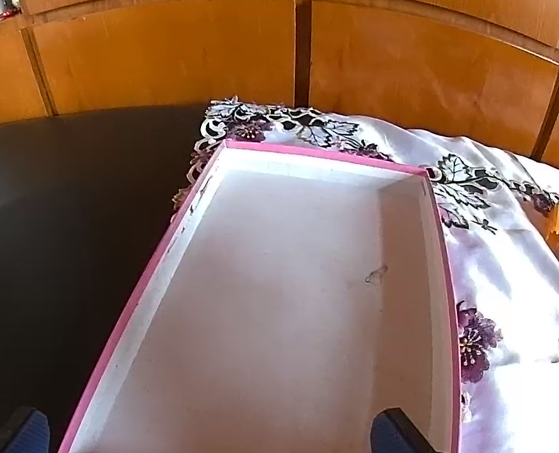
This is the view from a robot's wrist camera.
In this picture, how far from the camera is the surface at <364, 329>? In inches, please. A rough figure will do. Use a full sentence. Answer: In this image, the depth of the surface at <364, 329> is roughly 9 inches.
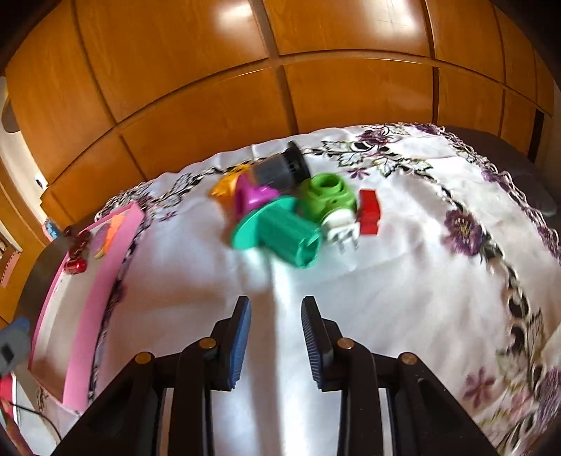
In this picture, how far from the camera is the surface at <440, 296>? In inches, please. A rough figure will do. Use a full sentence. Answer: In this image, the depth of the surface at <440, 296> is roughly 5 inches.
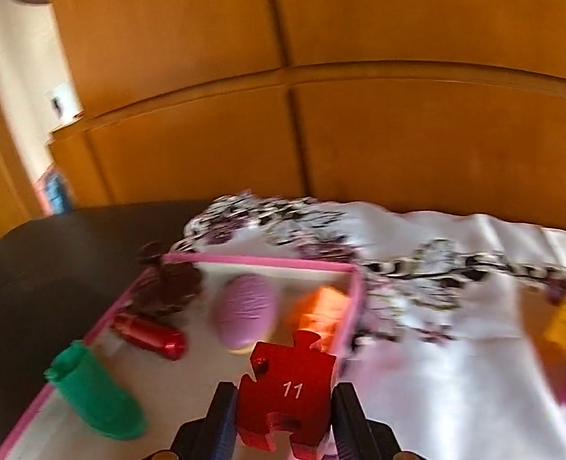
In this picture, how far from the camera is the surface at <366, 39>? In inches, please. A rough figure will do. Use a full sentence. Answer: In this image, the depth of the surface at <366, 39> is roughly 14 inches.
